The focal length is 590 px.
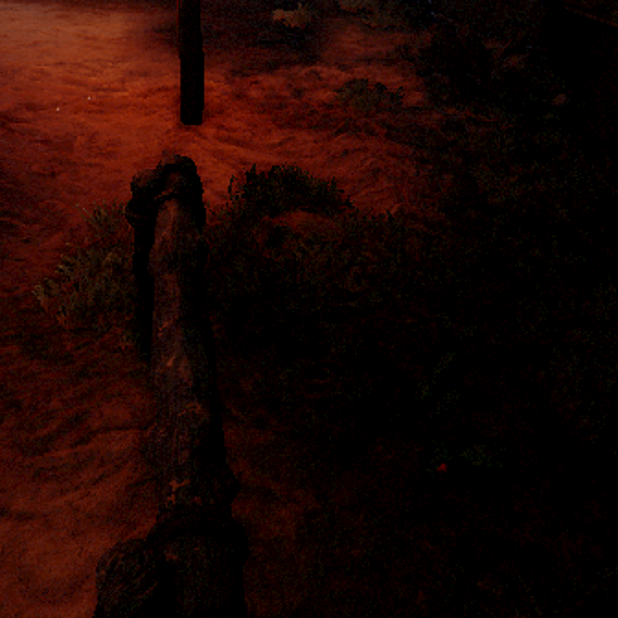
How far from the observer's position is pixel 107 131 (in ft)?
14.8

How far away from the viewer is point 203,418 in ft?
4.25

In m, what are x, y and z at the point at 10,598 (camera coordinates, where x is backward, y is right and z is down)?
(-1.75, -0.97, 0.94)

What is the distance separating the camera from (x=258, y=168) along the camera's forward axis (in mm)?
4299

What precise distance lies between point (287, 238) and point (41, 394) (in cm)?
166

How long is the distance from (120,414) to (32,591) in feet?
2.52

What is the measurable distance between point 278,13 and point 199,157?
4185 mm

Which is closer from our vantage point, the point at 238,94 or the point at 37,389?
the point at 37,389

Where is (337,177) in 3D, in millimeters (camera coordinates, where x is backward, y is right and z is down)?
(-4293, 164, -934)

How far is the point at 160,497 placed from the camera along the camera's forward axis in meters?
1.20

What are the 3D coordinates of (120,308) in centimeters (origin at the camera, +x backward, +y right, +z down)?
(-290, -98, -1)

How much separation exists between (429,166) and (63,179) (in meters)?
2.67

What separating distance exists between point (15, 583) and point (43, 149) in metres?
3.32

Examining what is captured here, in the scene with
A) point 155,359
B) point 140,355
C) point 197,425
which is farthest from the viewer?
point 140,355

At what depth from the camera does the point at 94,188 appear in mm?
3806

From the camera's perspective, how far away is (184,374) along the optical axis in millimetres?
1406

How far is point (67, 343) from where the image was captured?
2657 millimetres

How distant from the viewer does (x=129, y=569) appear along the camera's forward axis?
100 centimetres

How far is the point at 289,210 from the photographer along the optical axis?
12.7 feet

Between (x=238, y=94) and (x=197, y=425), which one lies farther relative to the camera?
(x=238, y=94)

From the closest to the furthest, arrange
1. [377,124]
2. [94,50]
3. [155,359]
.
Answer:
[155,359] → [377,124] → [94,50]

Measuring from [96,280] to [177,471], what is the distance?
196cm

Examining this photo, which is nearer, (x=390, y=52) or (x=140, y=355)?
(x=140, y=355)
